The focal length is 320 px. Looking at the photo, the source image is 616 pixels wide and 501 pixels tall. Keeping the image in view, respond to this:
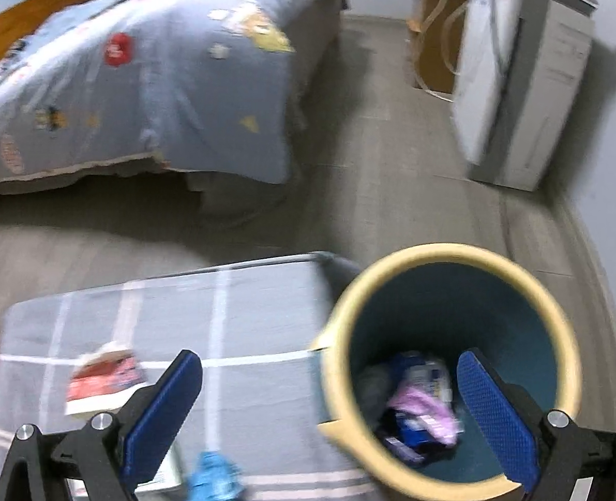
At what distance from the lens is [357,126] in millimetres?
993

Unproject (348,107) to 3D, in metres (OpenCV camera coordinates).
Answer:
(0.142, -0.528, 1.085)

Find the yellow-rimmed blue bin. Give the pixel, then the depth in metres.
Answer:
(442,280), 0.337 metres

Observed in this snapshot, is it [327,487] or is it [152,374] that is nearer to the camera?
[327,487]

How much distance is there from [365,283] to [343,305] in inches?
1.28

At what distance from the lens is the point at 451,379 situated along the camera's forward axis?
435mm

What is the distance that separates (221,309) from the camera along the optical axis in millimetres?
331

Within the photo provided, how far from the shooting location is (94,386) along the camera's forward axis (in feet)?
0.83

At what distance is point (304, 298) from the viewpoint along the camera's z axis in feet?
1.08

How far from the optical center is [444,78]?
1.13 m

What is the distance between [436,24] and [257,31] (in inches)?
38.21

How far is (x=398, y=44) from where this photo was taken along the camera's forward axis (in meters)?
1.77

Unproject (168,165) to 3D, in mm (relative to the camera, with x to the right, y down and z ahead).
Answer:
(-263, -162, 546)

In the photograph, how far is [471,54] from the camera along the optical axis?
705 millimetres

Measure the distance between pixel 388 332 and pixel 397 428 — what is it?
0.14m

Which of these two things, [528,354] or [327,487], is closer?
[327,487]

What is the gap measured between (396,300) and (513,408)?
0.937ft

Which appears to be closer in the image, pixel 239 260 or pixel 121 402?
pixel 121 402

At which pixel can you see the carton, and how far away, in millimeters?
[101,378], 263 millimeters
